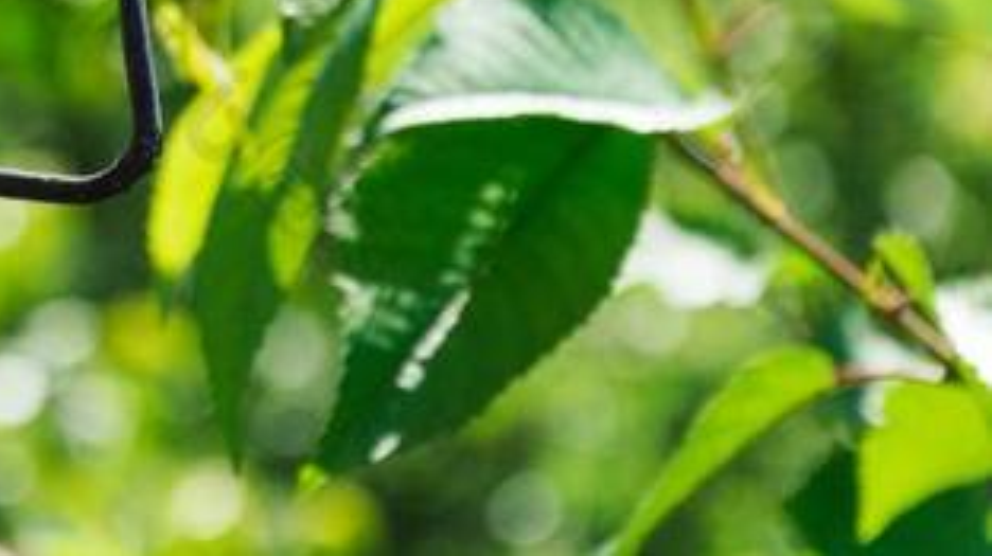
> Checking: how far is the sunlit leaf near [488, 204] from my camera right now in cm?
79.0 centimetres
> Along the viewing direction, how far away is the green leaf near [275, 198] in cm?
78.7 centimetres
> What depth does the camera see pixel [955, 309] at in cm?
81.2 centimetres
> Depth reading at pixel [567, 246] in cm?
79.1 centimetres
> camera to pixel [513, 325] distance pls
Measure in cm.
78.8 centimetres
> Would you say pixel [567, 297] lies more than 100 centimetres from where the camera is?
no
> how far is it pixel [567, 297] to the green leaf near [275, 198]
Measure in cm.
5.7 centimetres
